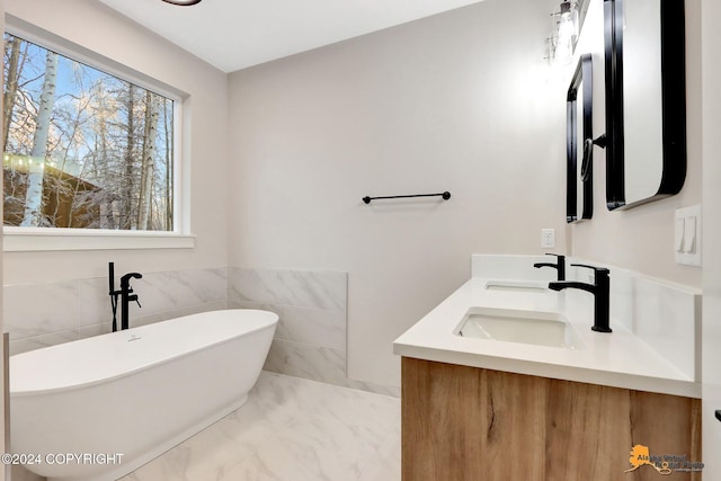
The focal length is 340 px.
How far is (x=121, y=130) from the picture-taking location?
2.38m

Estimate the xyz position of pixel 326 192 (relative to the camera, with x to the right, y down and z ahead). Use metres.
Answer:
(-0.26, -0.37, 2.58)

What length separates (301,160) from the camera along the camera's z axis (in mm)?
2678

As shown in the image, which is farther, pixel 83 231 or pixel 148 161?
pixel 148 161

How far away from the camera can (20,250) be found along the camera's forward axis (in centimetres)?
175

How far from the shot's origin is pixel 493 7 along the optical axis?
210 cm

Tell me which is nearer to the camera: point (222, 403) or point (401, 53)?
point (222, 403)

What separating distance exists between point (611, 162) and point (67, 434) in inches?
86.6

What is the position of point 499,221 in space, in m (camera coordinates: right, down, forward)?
(0.86, -0.12, 2.09)

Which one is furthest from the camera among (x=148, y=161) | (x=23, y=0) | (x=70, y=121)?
(x=148, y=161)

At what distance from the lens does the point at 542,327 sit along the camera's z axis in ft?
3.89

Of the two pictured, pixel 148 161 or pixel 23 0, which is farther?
pixel 148 161

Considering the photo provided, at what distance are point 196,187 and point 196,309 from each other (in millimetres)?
984

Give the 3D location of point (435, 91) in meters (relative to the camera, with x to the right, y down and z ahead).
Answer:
(0.50, -1.00, 2.26)

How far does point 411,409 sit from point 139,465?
1.56 metres

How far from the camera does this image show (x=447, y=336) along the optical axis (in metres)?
0.88

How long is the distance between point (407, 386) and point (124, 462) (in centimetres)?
153

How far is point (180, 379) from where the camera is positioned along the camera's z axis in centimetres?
168

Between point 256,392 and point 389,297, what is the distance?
117 cm

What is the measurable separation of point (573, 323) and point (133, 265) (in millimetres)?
2527

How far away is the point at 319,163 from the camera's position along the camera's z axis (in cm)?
261

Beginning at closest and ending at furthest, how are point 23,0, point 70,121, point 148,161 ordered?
point 23,0, point 70,121, point 148,161

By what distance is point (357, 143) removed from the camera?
248 cm
